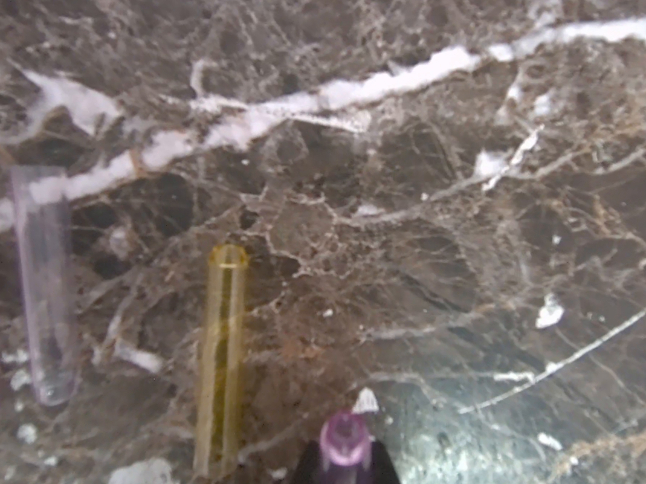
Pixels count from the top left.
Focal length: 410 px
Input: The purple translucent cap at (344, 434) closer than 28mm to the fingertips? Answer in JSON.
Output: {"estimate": true}
